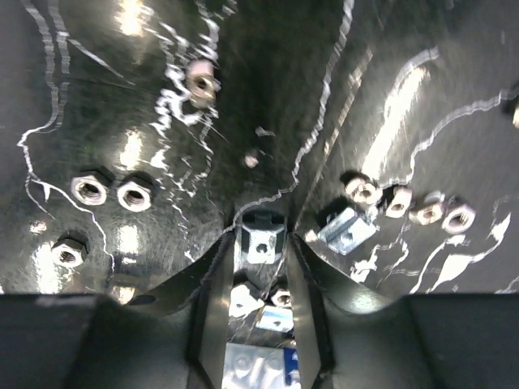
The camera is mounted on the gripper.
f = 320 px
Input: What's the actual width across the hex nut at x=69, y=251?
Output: 1.5 cm
